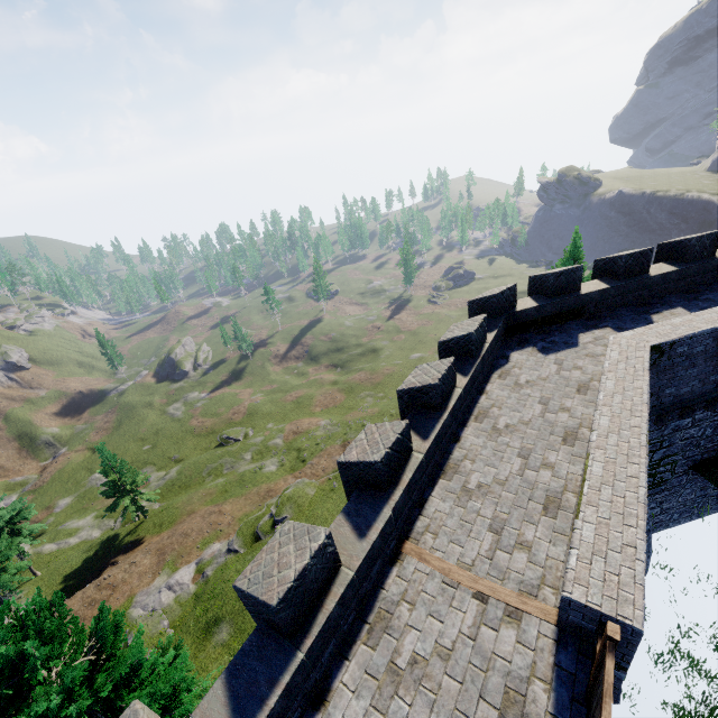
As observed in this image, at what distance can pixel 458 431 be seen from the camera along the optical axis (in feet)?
33.4

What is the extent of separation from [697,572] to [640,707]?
475 centimetres

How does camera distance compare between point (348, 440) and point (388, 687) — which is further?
point (348, 440)

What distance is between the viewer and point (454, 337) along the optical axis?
37.3 feet

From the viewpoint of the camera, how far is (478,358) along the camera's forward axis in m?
11.3

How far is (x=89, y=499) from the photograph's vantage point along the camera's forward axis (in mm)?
49406

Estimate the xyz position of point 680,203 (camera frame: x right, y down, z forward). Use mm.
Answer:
(69163, -33435, 77250)

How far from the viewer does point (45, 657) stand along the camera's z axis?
9.48 meters

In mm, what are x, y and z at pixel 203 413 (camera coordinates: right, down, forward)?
(-27808, 9738, 64250)

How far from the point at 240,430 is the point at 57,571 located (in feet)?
80.2

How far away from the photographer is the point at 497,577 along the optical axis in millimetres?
6703

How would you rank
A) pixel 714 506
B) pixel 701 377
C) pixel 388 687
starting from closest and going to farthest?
pixel 388 687, pixel 701 377, pixel 714 506

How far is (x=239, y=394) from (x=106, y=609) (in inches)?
2350

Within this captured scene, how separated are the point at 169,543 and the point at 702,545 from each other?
38.0 meters

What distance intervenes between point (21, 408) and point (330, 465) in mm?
66412

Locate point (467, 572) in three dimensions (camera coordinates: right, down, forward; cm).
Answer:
(206, 406, 682)

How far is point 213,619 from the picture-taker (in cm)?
2241

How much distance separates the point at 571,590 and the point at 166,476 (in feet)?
176

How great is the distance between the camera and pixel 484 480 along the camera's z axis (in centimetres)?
858

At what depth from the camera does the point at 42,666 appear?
31.2ft

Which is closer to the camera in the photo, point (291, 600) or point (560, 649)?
point (291, 600)

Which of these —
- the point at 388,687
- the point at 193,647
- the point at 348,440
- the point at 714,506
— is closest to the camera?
the point at 388,687

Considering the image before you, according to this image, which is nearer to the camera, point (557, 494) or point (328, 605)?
point (328, 605)
